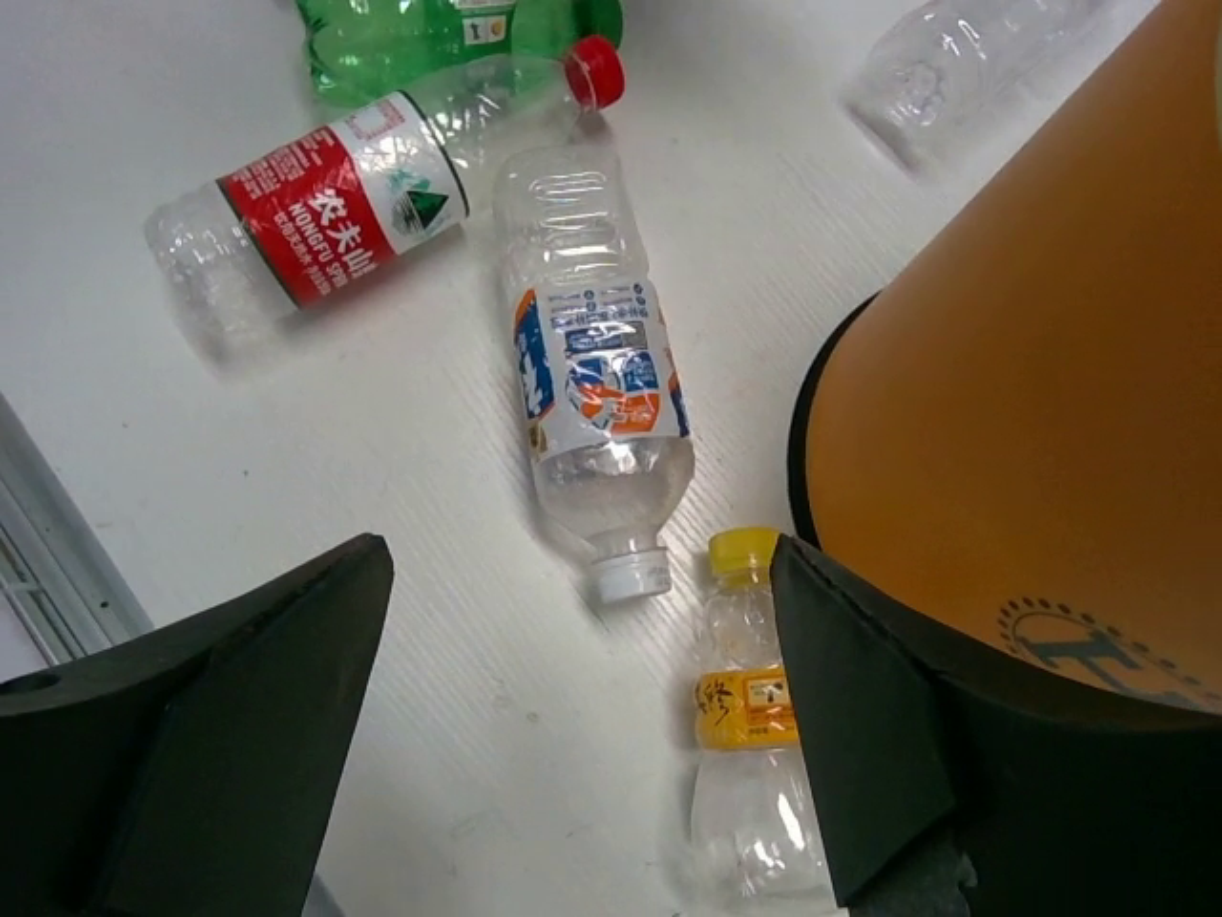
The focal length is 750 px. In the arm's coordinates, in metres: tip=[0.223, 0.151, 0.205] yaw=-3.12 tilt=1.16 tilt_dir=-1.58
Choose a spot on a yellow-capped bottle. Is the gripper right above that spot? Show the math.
Yellow-capped bottle: pixel (757, 849)
Spot straight below the gripper: (565, 620)
Offset right in the picture ≈ 0.080 m
Offset up in the picture ≈ -0.093 m
Picture right, in the arm's axes = (cos(yaw), sin(yaw)) = (cos(-3.12), sin(-3.12)) = (-1.000, -0.022)
Picture up, in the arm's axes = (-sin(yaw), cos(yaw)) = (0.022, -1.000)
Move = offset right · picture right + offset up · picture up = 0.080 · (-1.000, -0.022) + (-0.093) · (0.022, -1.000) = (-0.082, 0.091) m
Goal = tip + move = (0.223, 0.151) + (-0.082, 0.091) = (0.141, 0.242) m
Distance to move = √((-0.082)² + 0.091²) = 0.122 m
Lined up (within 0.02 m)? 0.122 ≥ 0.02, so no
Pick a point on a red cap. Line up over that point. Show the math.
Red cap: pixel (592, 62)
Spot straight below the gripper: (565, 620)
Offset right in the picture ≈ 0.007 m
Offset up in the picture ≈ 0.261 m
Picture right, in the arm's axes = (cos(yaw), sin(yaw)) = (cos(-3.12), sin(-3.12)) = (-1.000, -0.022)
Picture up, in the arm's axes = (-sin(yaw), cos(yaw)) = (0.022, -1.000)
Move = offset right · picture right + offset up · picture up = 0.007 · (-1.000, -0.022) + 0.261 · (0.022, -1.000) = (-0.001, -0.261) m
Goal = tip + move = (0.223, 0.151) + (-0.001, -0.261) = (0.222, -0.110) m
Distance to move = √((-0.001)² + (-0.261)²) = 0.261 m
Lined up to begin with (within 0.02 m)? 0.261 ≥ 0.02, so no
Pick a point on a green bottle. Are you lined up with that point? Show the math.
Green bottle: pixel (367, 46)
Spot straight below the gripper: (565, 620)
Offset right in the picture ≈ -0.098 m
Offset up in the picture ≈ 0.253 m
Picture right, in the arm's axes = (cos(yaw), sin(yaw)) = (cos(-3.12), sin(-3.12)) = (-1.000, -0.022)
Picture up, in the arm's axes = (-sin(yaw), cos(yaw)) = (0.022, -1.000)
Move = offset right · picture right + offset up · picture up = -0.098 · (-1.000, -0.022) + 0.253 · (0.022, -1.000) = (0.104, -0.251) m
Goal = tip + move = (0.223, 0.151) + (0.104, -0.251) = (0.327, -0.100) m
Distance to move = √(0.104² + (-0.251)²) = 0.272 m
Lined up (within 0.02 m)? 0.272 ≥ 0.02, so no
